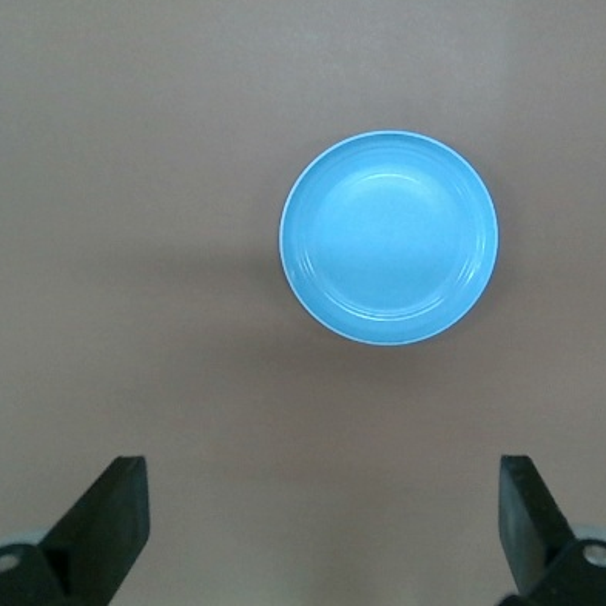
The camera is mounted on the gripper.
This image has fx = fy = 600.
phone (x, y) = no phone visible
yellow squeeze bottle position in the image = not in view
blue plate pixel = (389, 238)
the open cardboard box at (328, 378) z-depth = not in the image
